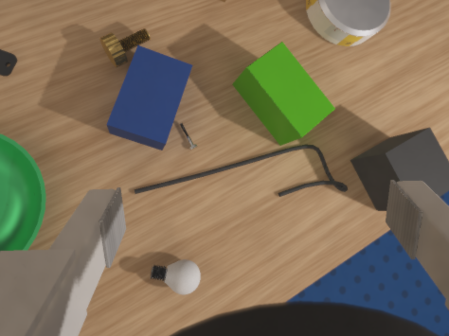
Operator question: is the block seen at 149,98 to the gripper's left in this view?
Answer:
Yes.
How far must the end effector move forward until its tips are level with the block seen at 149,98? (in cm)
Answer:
Close to 16.0 centimetres.
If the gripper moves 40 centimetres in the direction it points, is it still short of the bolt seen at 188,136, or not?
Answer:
No.
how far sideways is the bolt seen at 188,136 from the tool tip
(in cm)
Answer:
4.6 centimetres left, more or less.
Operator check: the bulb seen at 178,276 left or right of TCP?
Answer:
Left.
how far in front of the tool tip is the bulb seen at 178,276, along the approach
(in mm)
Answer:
107 millimetres from the fingertips.
